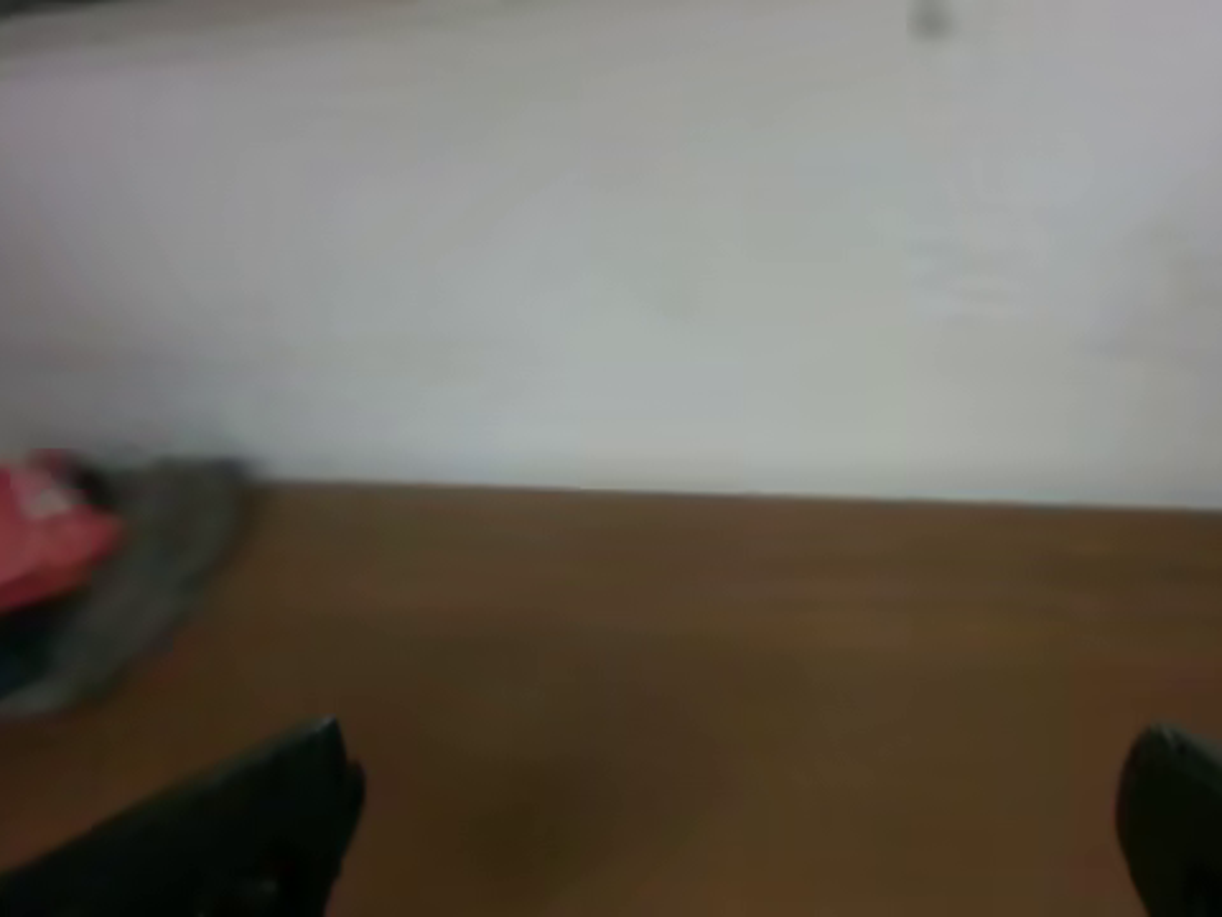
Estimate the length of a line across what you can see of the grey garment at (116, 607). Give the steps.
Real span ≈ 23.1 cm
Edges: (60, 709), (197, 461)
Span in the image = sqrt((197 - 60)^2 + (709 - 461)^2) = 283 px
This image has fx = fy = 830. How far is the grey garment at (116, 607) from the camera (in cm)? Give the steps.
Depth = focal length * real span / span in the image = 830 * 23.1 / 283 = 67.7 cm
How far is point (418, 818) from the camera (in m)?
0.464
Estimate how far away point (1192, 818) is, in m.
0.081
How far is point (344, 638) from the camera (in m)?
0.579
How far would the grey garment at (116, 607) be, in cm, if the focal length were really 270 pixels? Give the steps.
Depth = focal length * real span / span in the image = 270 * 23.1 / 283 = 22.0 cm
